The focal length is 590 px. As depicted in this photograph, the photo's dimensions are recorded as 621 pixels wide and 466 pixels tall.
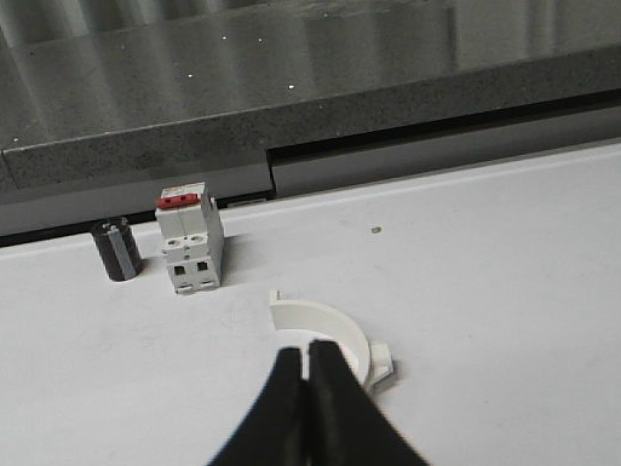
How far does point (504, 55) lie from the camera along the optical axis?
534 mm

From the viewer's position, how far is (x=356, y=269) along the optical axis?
1.501 ft

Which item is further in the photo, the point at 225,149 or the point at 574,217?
the point at 225,149

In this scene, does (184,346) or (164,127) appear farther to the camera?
(164,127)

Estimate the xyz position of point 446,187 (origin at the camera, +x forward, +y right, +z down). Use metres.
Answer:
(0.548, 0.124, -0.042)

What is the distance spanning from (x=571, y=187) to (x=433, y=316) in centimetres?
20.5

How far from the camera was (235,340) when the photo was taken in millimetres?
407

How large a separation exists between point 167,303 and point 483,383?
0.790ft

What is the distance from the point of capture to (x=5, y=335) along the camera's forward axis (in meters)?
0.455

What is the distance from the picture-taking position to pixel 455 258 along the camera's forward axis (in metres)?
0.449

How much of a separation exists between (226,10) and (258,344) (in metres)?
0.793

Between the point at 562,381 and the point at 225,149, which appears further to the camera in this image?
the point at 225,149

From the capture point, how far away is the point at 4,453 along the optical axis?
13.81 inches

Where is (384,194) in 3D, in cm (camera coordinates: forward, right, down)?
(55.6, 6.9, -3.6)

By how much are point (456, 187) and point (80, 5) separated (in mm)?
827

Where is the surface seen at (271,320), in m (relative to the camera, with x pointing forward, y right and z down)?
(0.420, -0.027, 0.061)

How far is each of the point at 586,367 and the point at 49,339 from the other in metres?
0.362

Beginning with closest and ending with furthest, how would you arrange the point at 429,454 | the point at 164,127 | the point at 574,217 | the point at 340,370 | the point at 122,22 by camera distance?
the point at 340,370 → the point at 429,454 → the point at 574,217 → the point at 164,127 → the point at 122,22

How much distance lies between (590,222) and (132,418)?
1.172 ft

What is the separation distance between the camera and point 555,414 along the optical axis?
313 mm

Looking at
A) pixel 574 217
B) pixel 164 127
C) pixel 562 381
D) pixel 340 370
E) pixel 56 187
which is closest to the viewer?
pixel 340 370

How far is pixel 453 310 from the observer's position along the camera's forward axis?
0.397 m

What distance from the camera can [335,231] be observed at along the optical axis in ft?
1.675
